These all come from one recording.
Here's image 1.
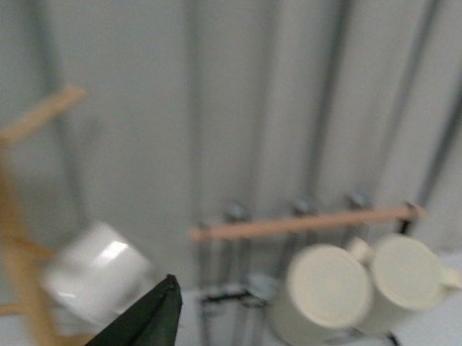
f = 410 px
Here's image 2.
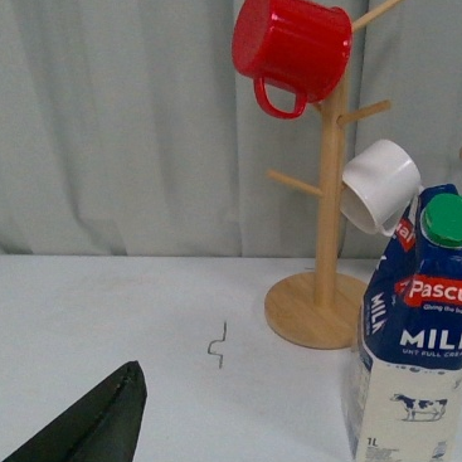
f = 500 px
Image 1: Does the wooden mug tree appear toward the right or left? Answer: left
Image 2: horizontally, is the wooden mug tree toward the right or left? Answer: right
